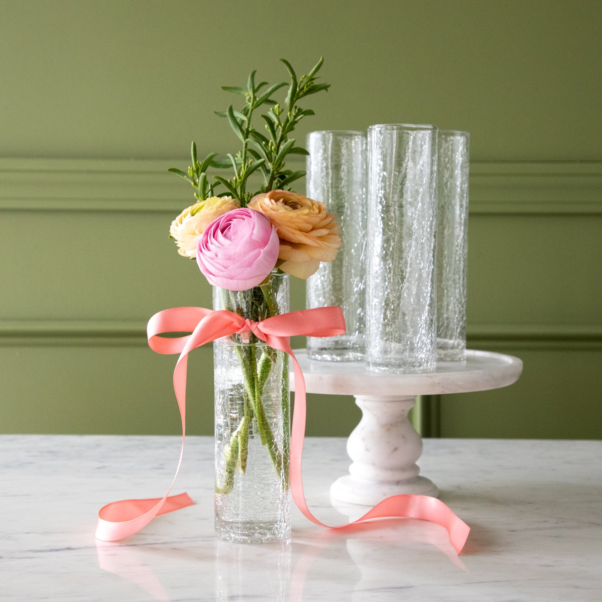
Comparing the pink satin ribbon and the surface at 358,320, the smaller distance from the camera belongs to the pink satin ribbon.
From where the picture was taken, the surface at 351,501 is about 78 cm away.
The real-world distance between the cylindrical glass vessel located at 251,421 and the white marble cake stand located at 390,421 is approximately 14 cm.
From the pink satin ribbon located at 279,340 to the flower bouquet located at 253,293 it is 4 cm.
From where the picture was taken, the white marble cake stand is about 79 cm away.
